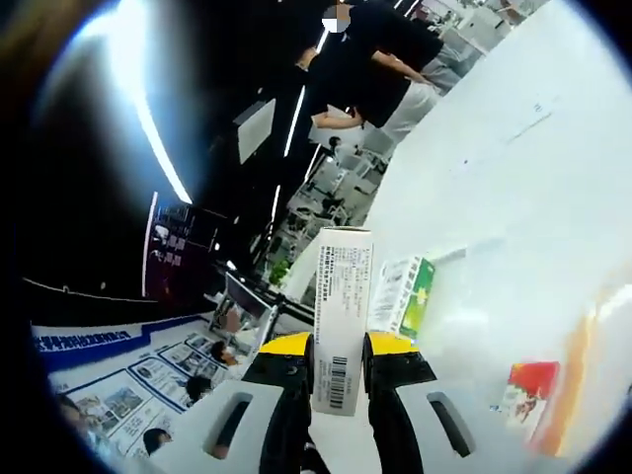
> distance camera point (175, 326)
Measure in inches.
94.7in
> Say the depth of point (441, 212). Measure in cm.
29.5cm
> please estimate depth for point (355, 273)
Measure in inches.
4.3in
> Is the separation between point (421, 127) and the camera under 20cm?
nope
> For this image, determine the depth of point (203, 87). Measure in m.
1.578m
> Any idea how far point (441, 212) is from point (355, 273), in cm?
24.7cm
